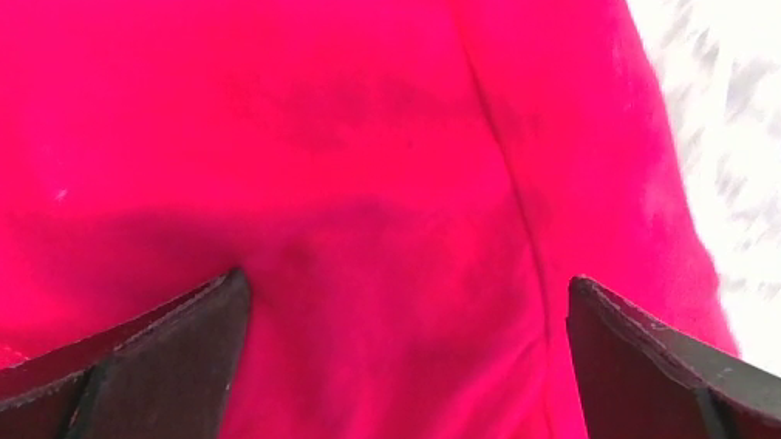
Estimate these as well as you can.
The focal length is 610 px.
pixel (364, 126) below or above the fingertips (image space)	above
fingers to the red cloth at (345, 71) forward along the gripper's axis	4.5cm
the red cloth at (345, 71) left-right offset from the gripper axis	1.6cm to the left
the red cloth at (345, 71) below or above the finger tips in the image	above
